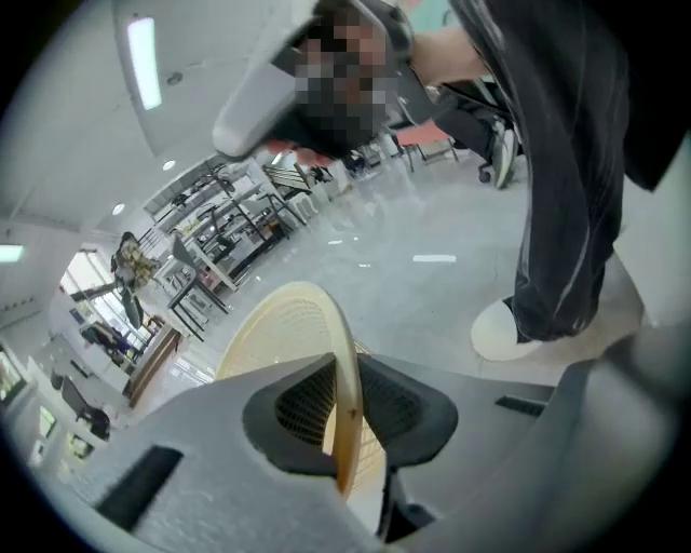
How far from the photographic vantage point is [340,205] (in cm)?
208.7

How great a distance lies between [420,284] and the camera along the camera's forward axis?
0.456 meters

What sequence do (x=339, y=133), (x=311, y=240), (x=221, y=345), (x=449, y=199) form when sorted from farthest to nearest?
(x=311, y=240)
(x=221, y=345)
(x=449, y=199)
(x=339, y=133)

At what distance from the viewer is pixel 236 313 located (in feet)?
3.711

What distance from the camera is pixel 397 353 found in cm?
34.0

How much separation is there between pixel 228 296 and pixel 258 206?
3.994 feet

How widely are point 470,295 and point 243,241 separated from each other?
304.4 cm

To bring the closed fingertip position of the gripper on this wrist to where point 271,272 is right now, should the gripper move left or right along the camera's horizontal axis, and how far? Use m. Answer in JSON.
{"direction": "left", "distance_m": 0.674}

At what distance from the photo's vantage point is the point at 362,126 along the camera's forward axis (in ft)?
0.377

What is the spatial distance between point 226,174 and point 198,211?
752mm

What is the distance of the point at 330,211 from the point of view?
7.150 ft

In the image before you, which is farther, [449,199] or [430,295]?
[449,199]

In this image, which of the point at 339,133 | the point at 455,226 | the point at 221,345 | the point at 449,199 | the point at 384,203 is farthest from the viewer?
the point at 384,203

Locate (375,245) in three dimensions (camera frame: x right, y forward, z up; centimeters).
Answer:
(14.9, 77.7, 13.4)

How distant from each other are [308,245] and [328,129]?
1.353 metres

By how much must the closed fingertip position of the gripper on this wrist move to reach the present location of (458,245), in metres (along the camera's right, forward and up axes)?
(0.375, 0.371, 0.146)

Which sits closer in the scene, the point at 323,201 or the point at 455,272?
the point at 455,272

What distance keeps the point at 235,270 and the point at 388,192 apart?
8.642ft

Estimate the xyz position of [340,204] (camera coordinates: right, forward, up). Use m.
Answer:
(-0.052, 2.160, 0.951)

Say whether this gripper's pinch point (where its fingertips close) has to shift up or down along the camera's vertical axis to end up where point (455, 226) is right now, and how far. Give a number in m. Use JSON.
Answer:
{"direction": "up", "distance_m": 0.239}

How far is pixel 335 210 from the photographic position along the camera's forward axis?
2040 mm

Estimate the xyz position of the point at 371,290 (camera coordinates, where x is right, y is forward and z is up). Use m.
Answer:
(0.095, 0.555, -0.058)

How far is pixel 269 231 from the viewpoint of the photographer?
271.8 cm

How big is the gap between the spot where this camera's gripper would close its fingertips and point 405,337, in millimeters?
304

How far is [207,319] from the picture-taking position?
1.551 meters

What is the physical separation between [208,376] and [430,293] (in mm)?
1157
